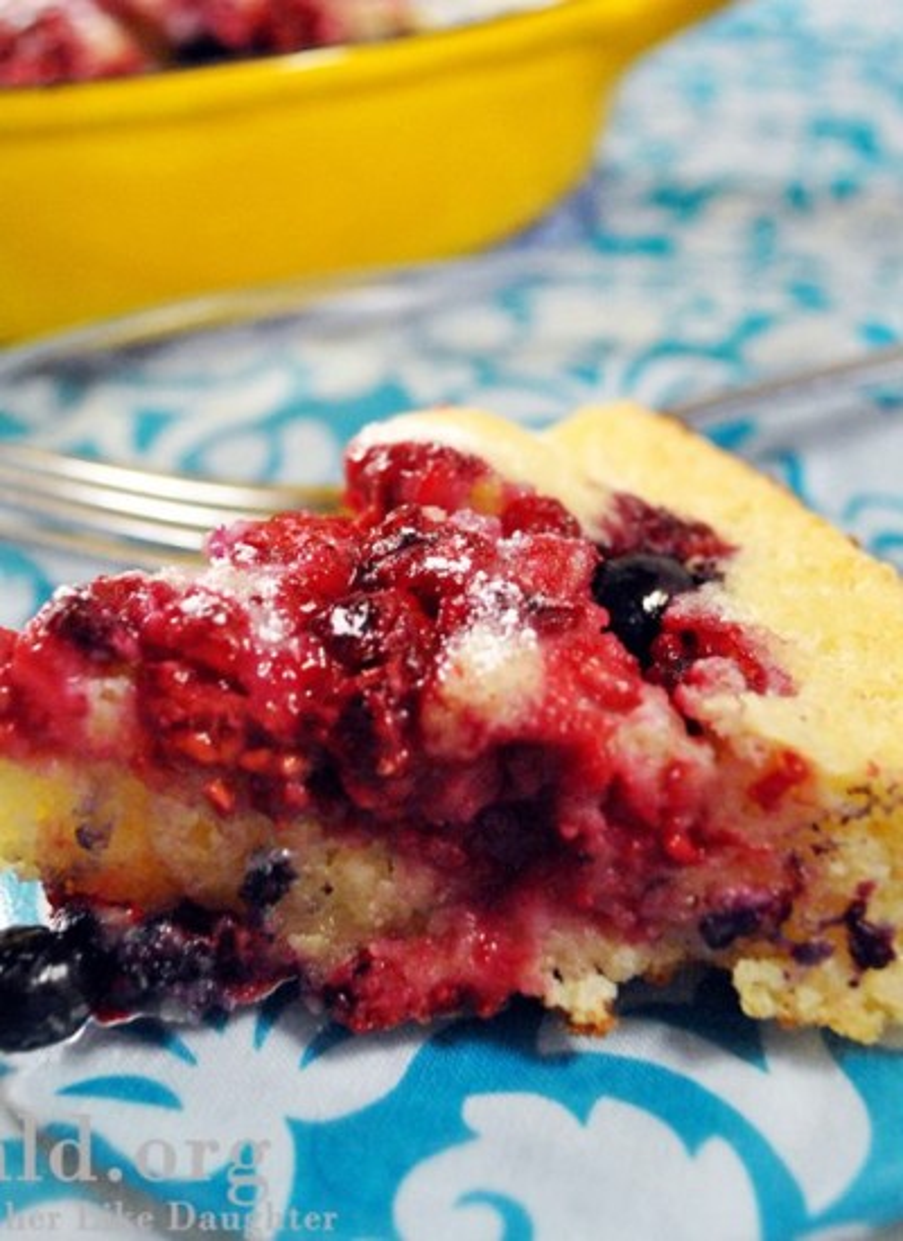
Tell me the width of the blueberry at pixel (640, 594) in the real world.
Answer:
1.1 cm
